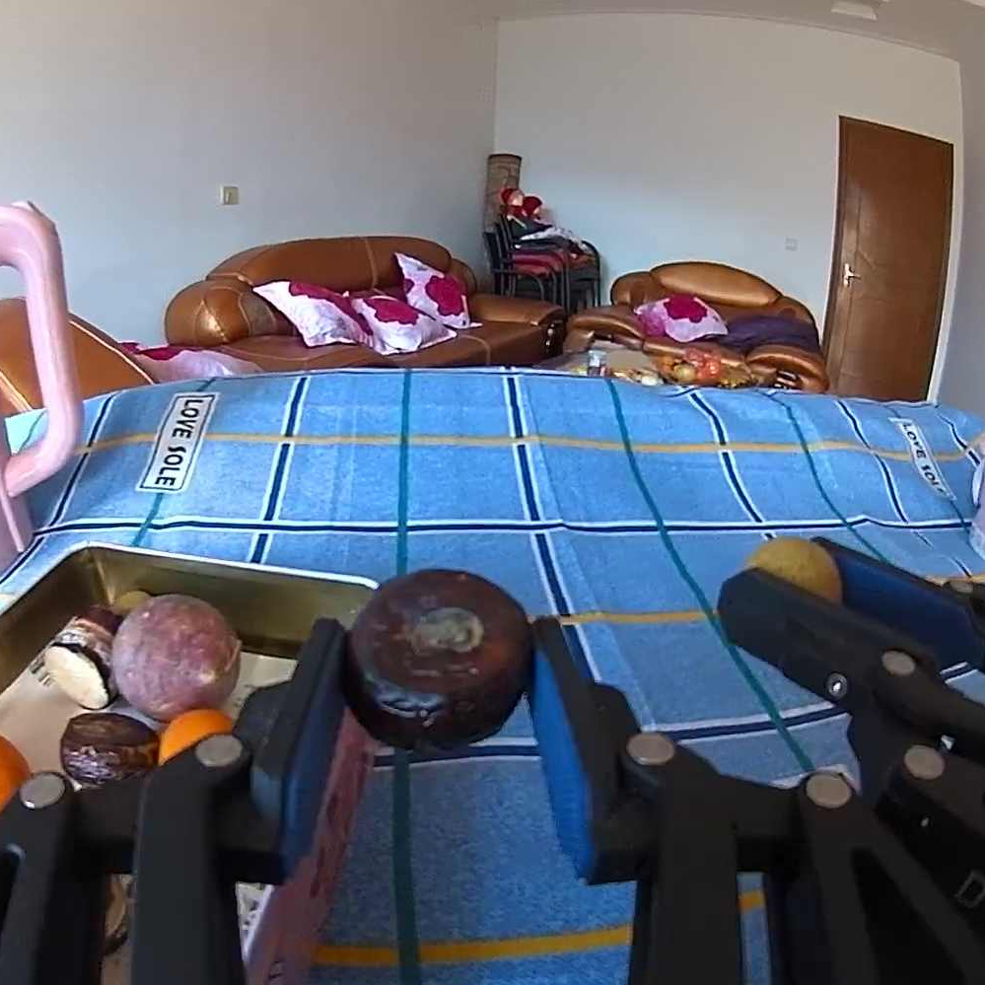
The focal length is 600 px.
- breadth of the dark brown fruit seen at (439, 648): 3.4 cm
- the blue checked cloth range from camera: 12.7 cm
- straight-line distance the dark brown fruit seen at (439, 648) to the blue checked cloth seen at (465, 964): 10.6 cm
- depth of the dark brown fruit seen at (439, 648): 10.6 cm
